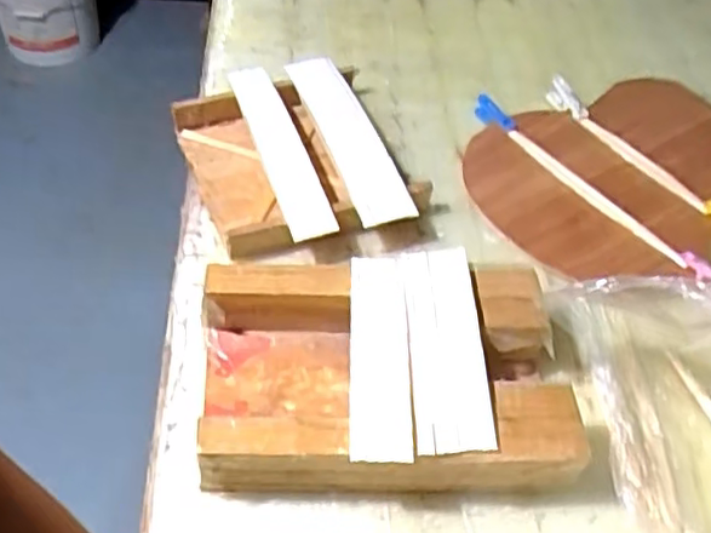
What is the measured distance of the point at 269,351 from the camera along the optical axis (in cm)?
61.3

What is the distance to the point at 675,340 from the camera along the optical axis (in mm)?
644

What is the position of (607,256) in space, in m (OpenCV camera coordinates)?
(0.235, -0.010, 0.731)

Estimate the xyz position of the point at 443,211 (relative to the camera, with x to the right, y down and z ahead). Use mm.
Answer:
(85, -54, 745)

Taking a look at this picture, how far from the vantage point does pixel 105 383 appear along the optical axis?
6.825 ft

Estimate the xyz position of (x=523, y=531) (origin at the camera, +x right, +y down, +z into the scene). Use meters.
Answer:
(0.120, 0.190, 0.554)

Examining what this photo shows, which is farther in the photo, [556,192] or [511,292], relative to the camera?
[556,192]

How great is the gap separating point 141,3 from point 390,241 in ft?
6.211

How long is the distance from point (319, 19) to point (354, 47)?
0.052 m

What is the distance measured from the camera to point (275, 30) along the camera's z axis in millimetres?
921

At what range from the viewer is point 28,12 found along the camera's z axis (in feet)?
6.792

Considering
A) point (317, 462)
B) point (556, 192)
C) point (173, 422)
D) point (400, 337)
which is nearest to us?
point (317, 462)

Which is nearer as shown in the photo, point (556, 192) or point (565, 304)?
point (565, 304)

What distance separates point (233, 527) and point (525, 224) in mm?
399

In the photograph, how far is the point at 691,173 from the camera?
79.7 centimetres

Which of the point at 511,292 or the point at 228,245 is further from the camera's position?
the point at 228,245

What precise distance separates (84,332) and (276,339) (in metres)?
1.583

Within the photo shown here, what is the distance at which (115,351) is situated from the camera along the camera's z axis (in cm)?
206.3

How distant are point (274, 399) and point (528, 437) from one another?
19.4 centimetres

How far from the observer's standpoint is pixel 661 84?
848mm

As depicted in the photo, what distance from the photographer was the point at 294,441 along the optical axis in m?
0.514

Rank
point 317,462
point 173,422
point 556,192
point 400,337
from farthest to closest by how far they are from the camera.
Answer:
point 556,192 > point 400,337 > point 173,422 > point 317,462

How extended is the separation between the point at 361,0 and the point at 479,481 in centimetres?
67.2
